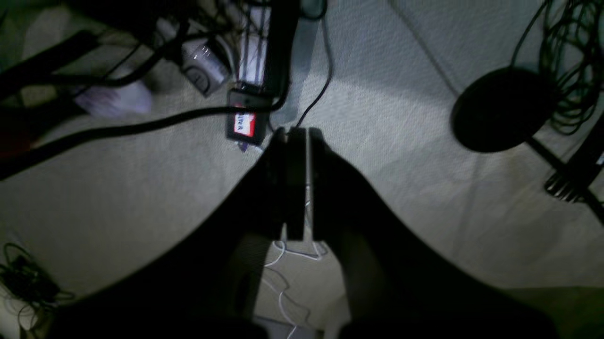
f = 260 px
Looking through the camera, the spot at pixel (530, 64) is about 236 millimeters away.
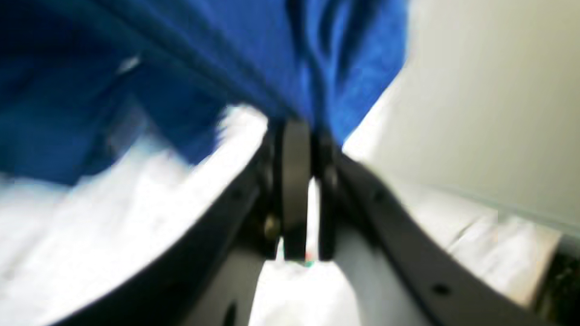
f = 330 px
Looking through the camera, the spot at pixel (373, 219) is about 72 millimeters away.
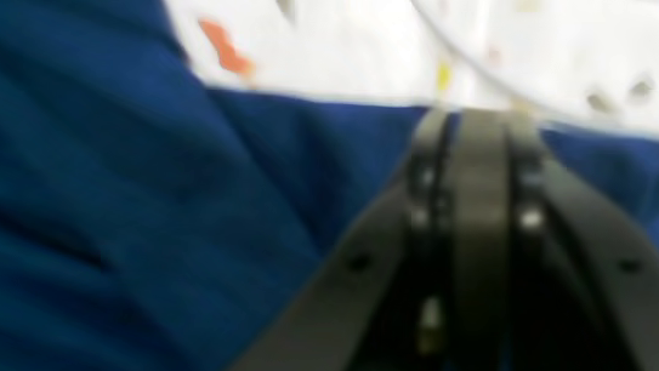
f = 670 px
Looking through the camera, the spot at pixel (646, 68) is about 165 millimeters away.
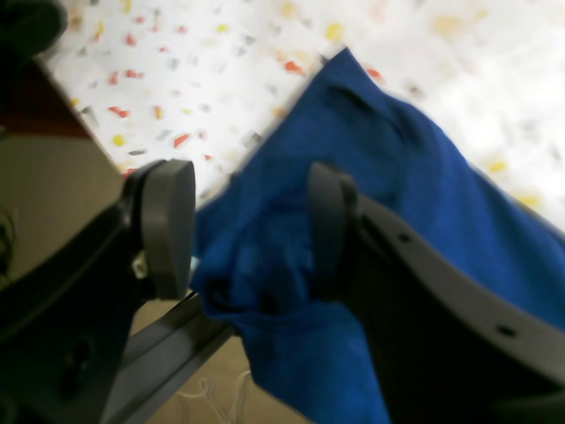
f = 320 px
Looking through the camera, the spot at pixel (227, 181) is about 244 millimeters away.
